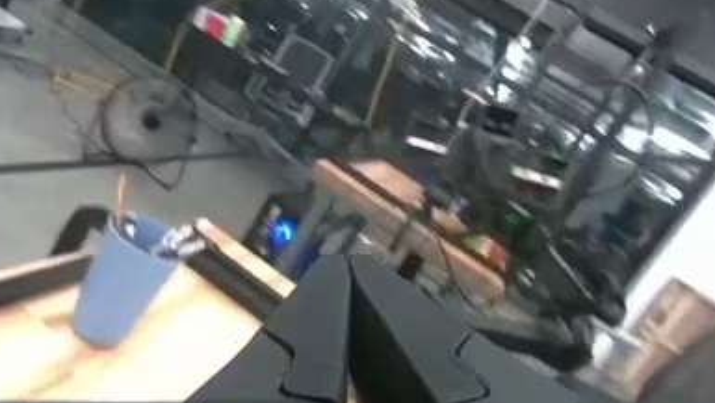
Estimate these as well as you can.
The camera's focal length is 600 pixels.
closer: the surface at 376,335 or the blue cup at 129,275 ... The surface at 376,335.
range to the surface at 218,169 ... 4.18 metres.
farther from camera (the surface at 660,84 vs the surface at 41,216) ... The surface at 660,84.
